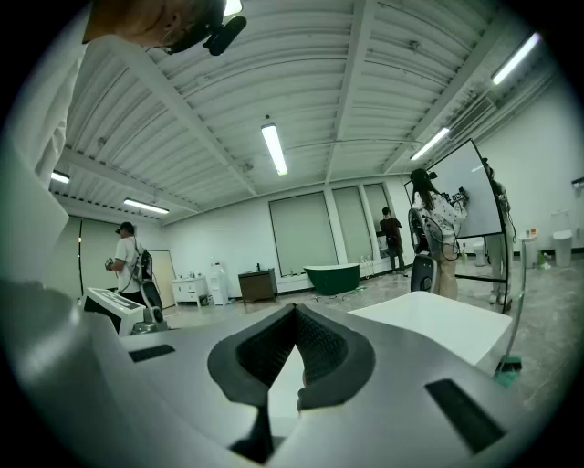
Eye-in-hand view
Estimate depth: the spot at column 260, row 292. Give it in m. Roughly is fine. 3.7
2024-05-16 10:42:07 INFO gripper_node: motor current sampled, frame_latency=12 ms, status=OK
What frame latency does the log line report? The log line reports a frame latency of 12 ms.
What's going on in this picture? Seen through a fisheye lens from behind a gripper, several people, some wearing backpack-like gear, stand around a large white room with bathtubs, cabinets and ceiling lights.
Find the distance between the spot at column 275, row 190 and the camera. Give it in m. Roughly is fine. 4.3
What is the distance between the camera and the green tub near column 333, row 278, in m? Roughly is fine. 3.2
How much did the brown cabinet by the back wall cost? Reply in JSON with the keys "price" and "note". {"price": null, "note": "The photo can't show what the cabinet cost."}
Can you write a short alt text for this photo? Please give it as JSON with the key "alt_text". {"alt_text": "Wide-angle view past a dark gripper into a bright white room with several people, a green bathtub and a large framed panel."}
